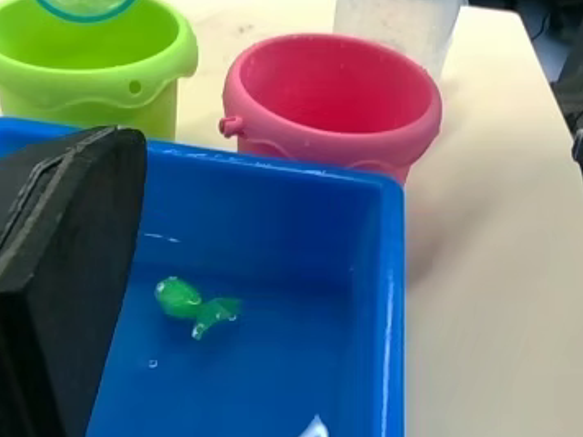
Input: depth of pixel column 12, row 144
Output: Approx. 11.7 inches
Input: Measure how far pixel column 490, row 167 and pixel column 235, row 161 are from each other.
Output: Approx. 9.0 inches
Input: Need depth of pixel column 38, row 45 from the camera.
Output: Approx. 14.5 inches
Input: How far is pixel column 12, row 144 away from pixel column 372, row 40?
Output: Approx. 9.3 inches
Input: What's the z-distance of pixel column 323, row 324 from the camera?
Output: Approx. 11.9 inches
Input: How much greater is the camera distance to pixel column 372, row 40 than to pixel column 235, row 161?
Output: Approx. 5.3 inches
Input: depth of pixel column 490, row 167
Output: Approx. 17.5 inches
